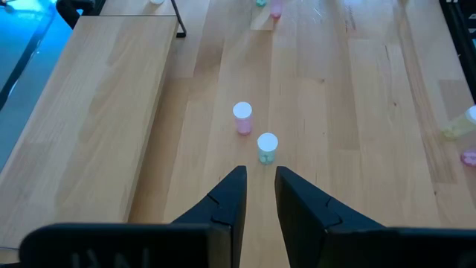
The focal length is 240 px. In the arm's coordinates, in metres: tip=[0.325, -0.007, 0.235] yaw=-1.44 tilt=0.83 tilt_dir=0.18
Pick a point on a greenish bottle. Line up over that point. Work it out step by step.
Greenish bottle: pixel (267, 146)
Going straight down, the gripper lands at: (257, 233)
Offset right in the image ≈ 0.015 m
Offset up in the image ≈ 0.101 m
Image right, in the arm's axes = (cos(yaw), sin(yaw)) = (cos(-1.44), sin(-1.44)) = (0.130, -0.991)
Image up, in the arm's axes = (-sin(yaw), cos(yaw)) = (0.991, 0.130)
Move = offset right × image right + offset up × image up = 0.015 × (0.130, -0.991) + 0.101 × (0.991, 0.130) = (0.102, -0.002) m
New position = tip + move = (0.325, -0.007) + (0.102, -0.002) = (0.427, -0.009) m
Distance to move = √(0.102² + (-0.002)²) = 0.102 m
Lined up before the move (within 0.02 m)? 0.102 ≥ 0.02, so no
